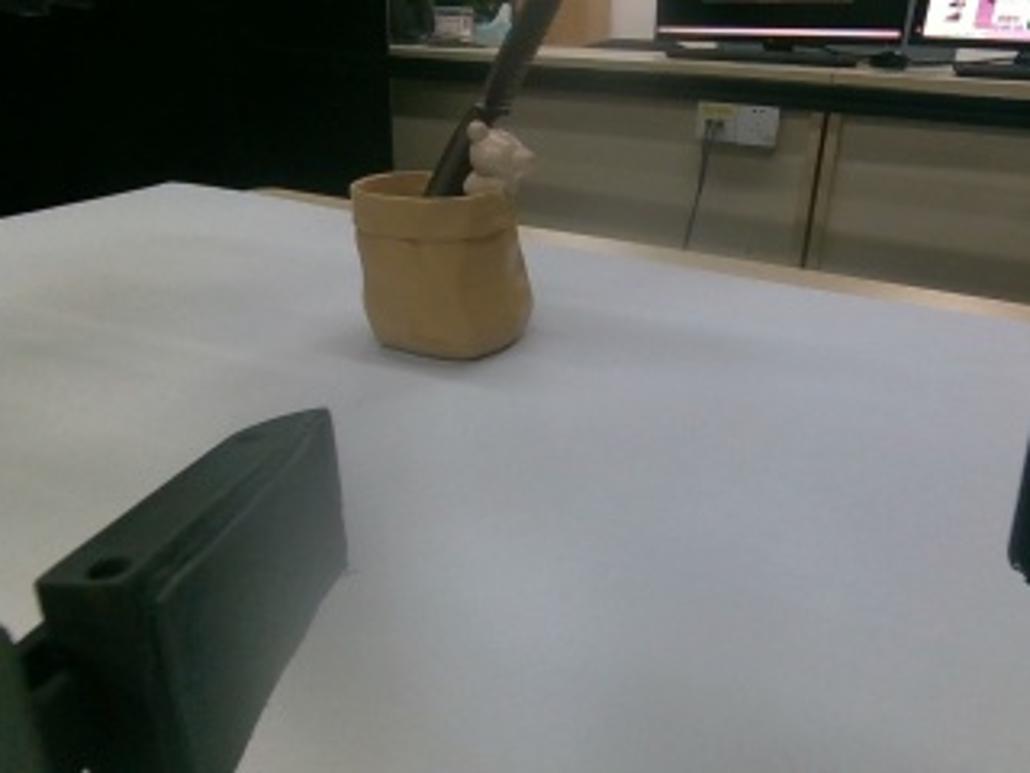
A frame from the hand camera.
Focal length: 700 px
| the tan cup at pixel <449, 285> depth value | 0.323 m |
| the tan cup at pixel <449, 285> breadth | 0.075 m |
